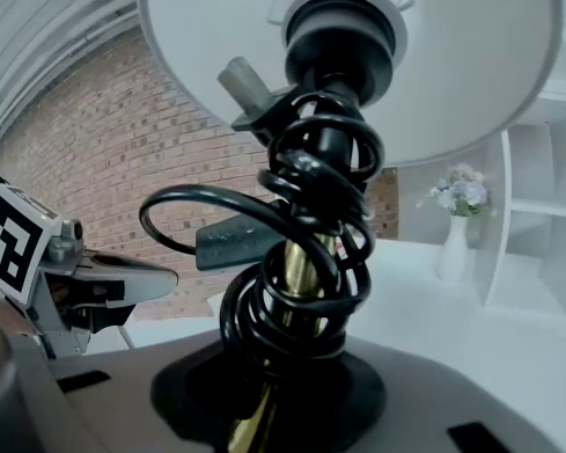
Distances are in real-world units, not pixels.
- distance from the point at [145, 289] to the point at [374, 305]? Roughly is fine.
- Around 0.47 metres.
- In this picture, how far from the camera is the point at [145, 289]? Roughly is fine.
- Around 0.13 metres.
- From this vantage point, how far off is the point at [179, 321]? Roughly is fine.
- Around 0.96 metres.
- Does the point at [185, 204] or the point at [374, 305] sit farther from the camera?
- The point at [185, 204].
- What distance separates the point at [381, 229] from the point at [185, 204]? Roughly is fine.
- Around 1.19 metres.
